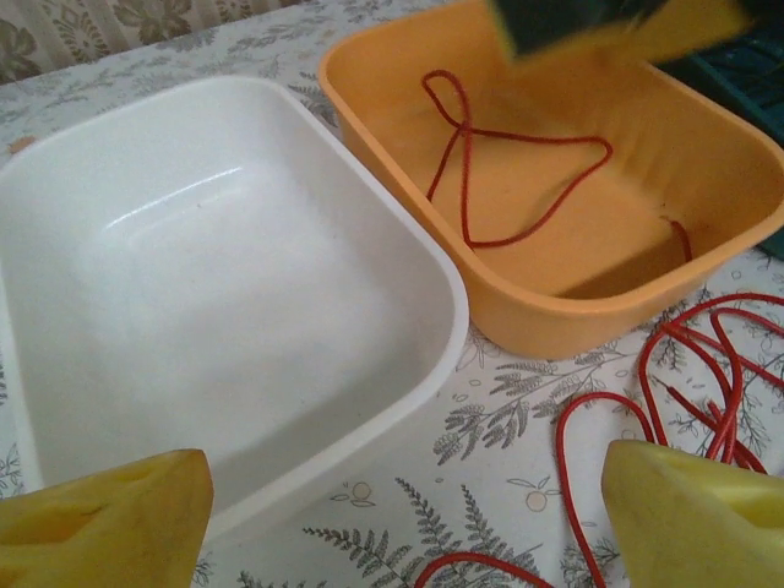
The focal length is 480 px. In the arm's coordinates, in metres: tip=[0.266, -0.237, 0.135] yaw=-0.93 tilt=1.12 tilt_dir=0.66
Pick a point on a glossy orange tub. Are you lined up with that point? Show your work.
Glossy orange tub: pixel (576, 319)
Where the gripper would land if it went straight down: (416, 567)
Gap right in the image ≈ 0.064 m
Gap up in the image ≈ 0.074 m
Image right, in the arm's axes = (cos(yaw), sin(yaw)) = (cos(-0.93), sin(-0.93)) = (0.598, -0.802)
Image up, in the arm's axes = (-sin(yaw), cos(yaw)) = (0.802, 0.598)
Move = gap right × image right + gap up × image up = 0.064 × (0.598, -0.802) + 0.074 × (0.802, 0.598) = (0.098, -0.007) m
Target = tip + move = (0.266, -0.237) + (0.098, -0.007) = (0.364, -0.244) m
Length of the move = √(0.098² + (-0.007)²) = 0.098 m
Lined up (within 0.02 m)? 0.098 ≥ 0.02, so no
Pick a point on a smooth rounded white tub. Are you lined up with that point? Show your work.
Smooth rounded white tub: pixel (222, 308)
Where the gripper would land if it went straight down: (416, 567)
Gap right in the image ≈ -0.103 m
Gap up in the image ≈ 0.124 m
Image right, in the arm's axes = (cos(yaw), sin(yaw)) = (cos(-0.93), sin(-0.93)) = (0.598, -0.802)
Image up, in the arm's axes = (-sin(yaw), cos(yaw)) = (0.802, 0.598)
Move = gap right × image right + gap up × image up = -0.103 × (0.598, -0.802) + 0.124 × (0.802, 0.598) = (0.038, 0.157) m
Target = tip + move = (0.266, -0.237) + (0.038, 0.157) = (0.304, -0.080) m
Length of the move = √(0.038² + 0.157²) = 0.162 m
Lined up (within 0.02 m)? 0.162 ≥ 0.02, so no
